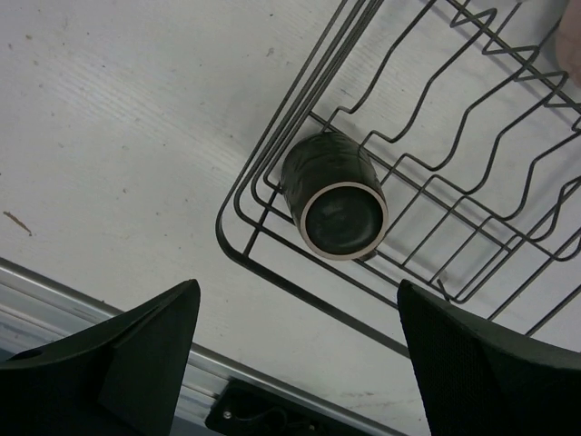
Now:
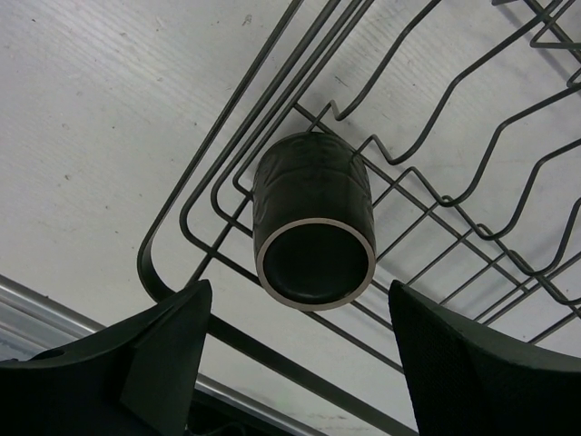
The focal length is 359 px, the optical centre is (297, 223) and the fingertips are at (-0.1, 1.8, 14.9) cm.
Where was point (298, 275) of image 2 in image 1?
[332, 230]
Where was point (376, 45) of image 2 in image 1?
[370, 62]
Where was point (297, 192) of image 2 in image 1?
[323, 170]
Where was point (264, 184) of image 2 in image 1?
[295, 171]
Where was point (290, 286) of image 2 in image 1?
[327, 239]
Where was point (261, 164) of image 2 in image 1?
[289, 159]
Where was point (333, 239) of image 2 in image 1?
[356, 196]
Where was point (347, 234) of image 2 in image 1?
[365, 192]
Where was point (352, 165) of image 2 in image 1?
[360, 152]
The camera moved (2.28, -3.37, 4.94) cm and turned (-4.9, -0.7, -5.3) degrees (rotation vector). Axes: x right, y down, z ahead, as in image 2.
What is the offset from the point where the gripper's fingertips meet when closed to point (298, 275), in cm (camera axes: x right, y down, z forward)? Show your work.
Match in image 1: (332, 230)
Lens distortion: small
Without the rotation = (332, 230) rotated by (4.9, 0.7, 5.3) degrees = (337, 203)
Shift in y = 203 - 275 = -72 px
Pixels from centre = 203 - 223 = -20 px
Depth = (focal length * move down - pixels from centre * move ahead) / shift = (359 * (-3.37) - (-20) * 4.94) / (-72) = (-1209.83 - (-98.8)) / (-72) = -1111.03 / (-72) = 15.4 cm
Right of the camera = (x - centre x) * depth / focal length = (298 - 297) * 15.4 / 359 = 0.0 cm
Down from the camera = (y - centre y) * depth / focal length = (275 - 223) * 15.4 / 359 = 2.2 cm
Offset = (right, down, depth) - fingertips = (0.0, 2.2, 15.4) - (-0.1, 1.8, 14.9) = (0.1, 0.4, 0.5) cm
Between the fingers? yes
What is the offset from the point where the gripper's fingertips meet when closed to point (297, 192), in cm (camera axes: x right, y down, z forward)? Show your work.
Match in image 1: (323, 170)
Lens distortion: small
Without the rotation = (323, 170) rotated by (4.9, 0.7, 5.3) degrees = (334, 141)
Shift in y = 141 - 192 = -51 px
Pixels from centre = 141 - 223 = -82 px
Depth = (focal length * move down - pixels from centre * move ahead) / shift = (359 * (-3.37) - (-82) * 4.94) / (-51) = (-1209.83 - (-405.08)) / (-51) = -804.75 / (-51) = 15.8 cm
Right of the camera = (x - centre x) * depth / focal length = (297 - 297) * 15.8 / 359 = 0.0 cm
Down from the camera = (y - centre y) * depth / focal length = (192 - 223) * 15.8 / 359 = -1.4 cm
Offset = (right, down, depth) - fingertips = (0.0, -1.4, 15.8) - (-0.1, 1.8, 14.9) = (0.1, -3.2, 0.9) cm
Between the fingers? no
